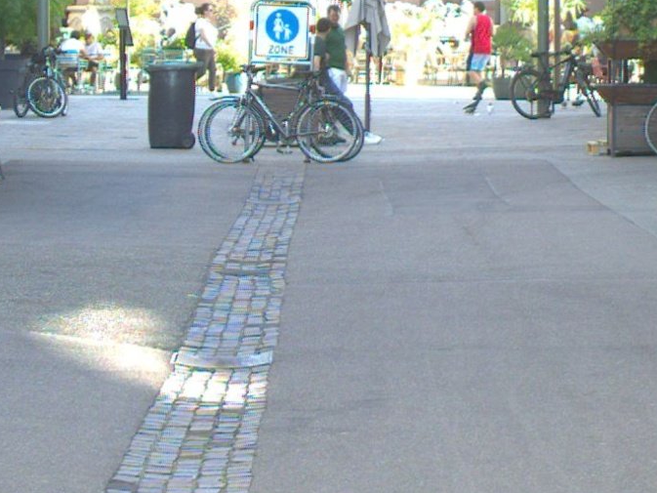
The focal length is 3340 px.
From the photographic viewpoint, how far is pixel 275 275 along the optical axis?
835 inches

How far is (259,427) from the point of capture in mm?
14071

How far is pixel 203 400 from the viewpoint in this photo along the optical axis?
14810 millimetres

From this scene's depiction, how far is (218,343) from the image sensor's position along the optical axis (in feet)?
57.5

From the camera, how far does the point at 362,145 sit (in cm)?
3963

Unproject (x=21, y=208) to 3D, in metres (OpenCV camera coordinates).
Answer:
(-2.55, -0.31, 27.81)

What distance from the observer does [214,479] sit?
12.3m

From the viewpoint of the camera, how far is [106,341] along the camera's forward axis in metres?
17.1

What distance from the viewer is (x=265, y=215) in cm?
2776

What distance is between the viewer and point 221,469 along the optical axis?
12.5 meters
